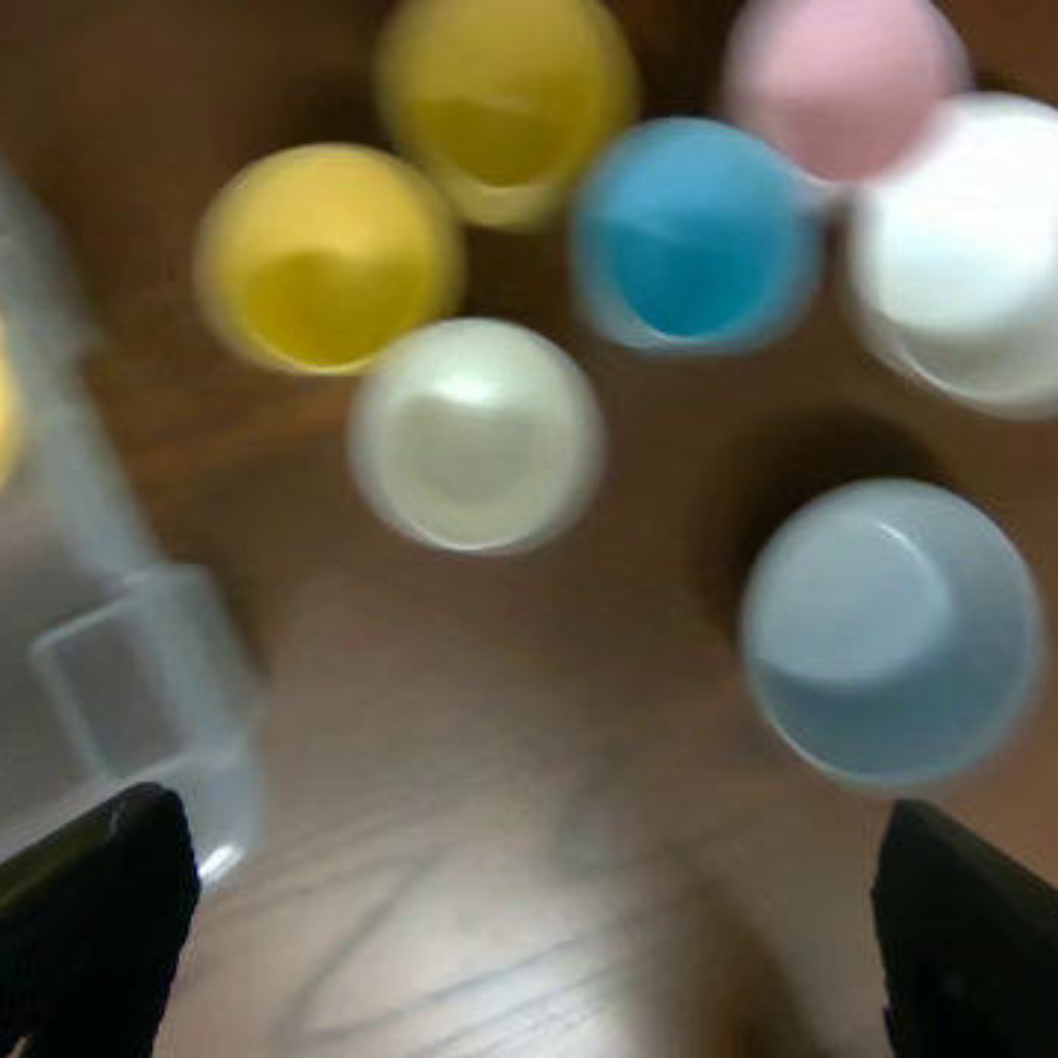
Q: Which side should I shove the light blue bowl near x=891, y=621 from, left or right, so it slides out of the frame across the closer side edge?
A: left
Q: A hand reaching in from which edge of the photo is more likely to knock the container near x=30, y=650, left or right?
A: left
